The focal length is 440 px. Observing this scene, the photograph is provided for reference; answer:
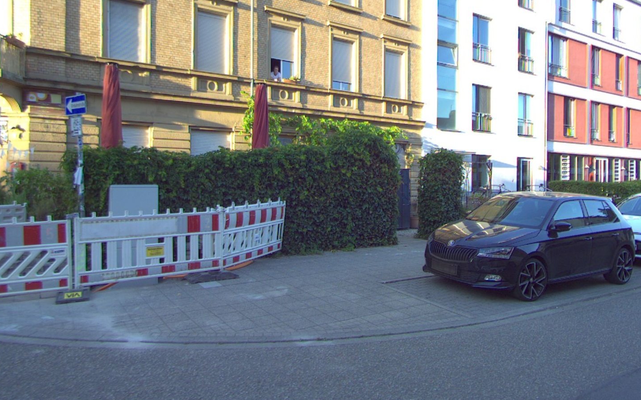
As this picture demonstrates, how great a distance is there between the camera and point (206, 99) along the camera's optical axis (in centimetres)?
1503

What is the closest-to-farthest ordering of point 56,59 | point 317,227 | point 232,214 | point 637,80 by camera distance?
1. point 232,214
2. point 317,227
3. point 56,59
4. point 637,80

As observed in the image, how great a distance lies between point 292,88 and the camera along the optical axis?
17.2 meters

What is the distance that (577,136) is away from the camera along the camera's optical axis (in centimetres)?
2920

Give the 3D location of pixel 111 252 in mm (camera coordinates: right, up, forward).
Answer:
(-3385, -818, 7018)

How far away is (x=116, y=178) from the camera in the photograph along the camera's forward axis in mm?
7318

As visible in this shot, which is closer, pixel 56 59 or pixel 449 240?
pixel 449 240

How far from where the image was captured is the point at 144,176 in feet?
24.7

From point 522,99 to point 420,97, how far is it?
27.3 feet

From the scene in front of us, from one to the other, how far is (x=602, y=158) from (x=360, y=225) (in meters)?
28.1

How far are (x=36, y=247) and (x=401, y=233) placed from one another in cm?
893

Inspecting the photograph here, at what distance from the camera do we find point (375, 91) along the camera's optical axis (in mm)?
19629

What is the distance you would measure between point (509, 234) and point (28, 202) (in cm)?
900

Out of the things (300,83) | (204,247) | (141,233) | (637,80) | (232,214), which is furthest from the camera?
(637,80)

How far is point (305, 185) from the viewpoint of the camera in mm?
9631

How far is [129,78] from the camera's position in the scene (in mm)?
13795

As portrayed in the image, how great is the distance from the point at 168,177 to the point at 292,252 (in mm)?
2925

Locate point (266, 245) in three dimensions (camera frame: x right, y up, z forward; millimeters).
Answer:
(-1072, -851, 8625)

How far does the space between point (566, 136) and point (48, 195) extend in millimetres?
29269

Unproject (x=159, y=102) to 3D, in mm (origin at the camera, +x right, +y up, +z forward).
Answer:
(-5398, 3157, 14361)

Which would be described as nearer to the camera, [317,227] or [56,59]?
[317,227]

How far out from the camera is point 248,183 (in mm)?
8678
